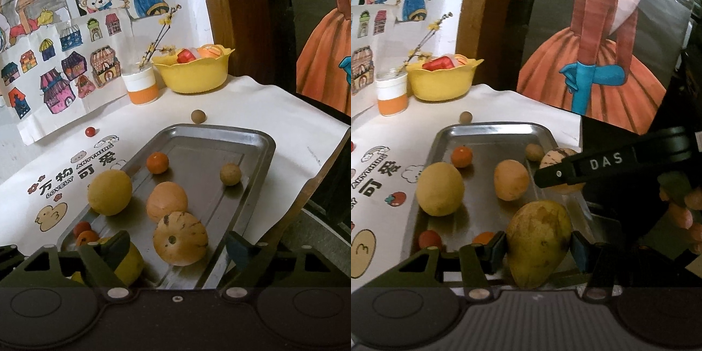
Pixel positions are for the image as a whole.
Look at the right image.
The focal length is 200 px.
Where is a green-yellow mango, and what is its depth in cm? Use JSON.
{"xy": [539, 243], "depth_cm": 12.4}
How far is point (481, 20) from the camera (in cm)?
42.8
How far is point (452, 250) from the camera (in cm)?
18.3
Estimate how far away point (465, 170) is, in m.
0.274
